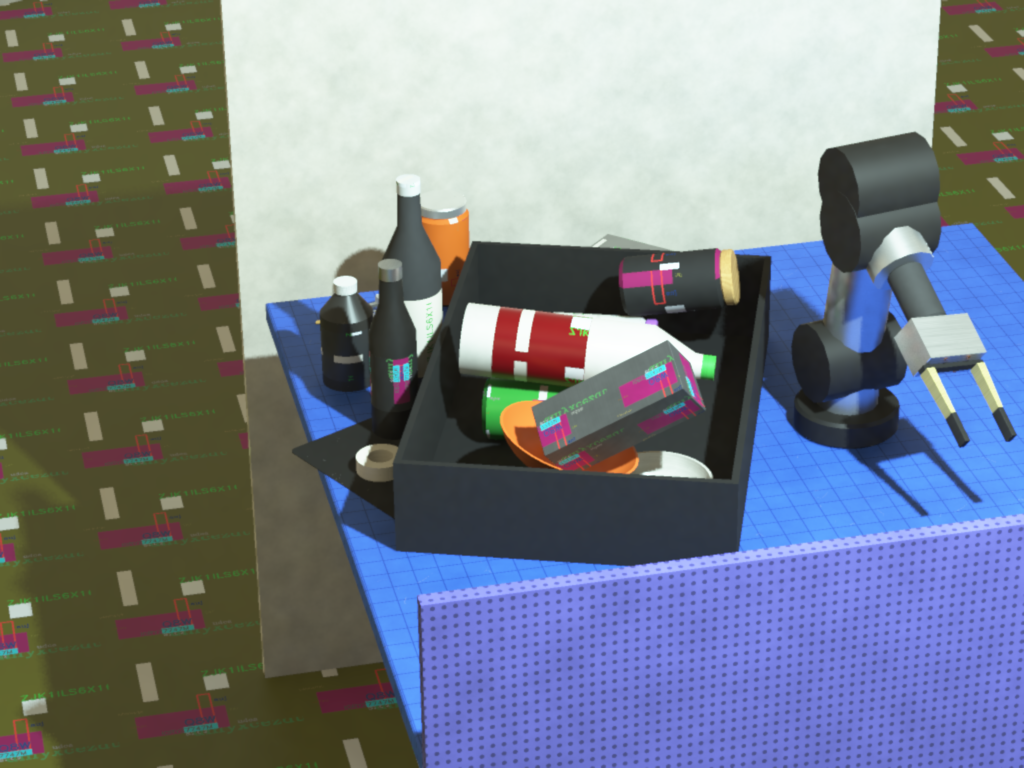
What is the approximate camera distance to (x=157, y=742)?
4.342 meters

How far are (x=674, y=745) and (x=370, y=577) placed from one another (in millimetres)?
500

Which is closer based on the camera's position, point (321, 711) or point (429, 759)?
point (429, 759)

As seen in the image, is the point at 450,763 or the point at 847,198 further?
the point at 847,198

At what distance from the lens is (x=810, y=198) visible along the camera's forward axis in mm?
4312

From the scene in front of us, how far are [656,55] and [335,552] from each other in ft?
3.003

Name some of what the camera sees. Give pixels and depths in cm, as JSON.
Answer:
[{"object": "bottle", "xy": [392, 356], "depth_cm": 355.9}, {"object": "jar", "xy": [679, 281], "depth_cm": 370.4}]

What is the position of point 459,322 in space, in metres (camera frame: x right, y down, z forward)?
(-0.068, -0.080, 3.718)

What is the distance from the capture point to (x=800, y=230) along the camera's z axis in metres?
4.334

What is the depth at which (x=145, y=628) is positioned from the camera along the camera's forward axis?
4619 millimetres

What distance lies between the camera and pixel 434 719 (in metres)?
2.908

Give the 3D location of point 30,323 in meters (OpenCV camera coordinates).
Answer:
(-0.934, -0.117, 5.573)

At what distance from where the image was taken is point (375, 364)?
140.71 inches

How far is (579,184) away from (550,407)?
882 millimetres

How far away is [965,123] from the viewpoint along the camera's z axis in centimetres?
637.4

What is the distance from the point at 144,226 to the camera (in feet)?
19.539

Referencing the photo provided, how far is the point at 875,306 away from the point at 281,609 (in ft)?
4.297

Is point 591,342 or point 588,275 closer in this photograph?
point 591,342
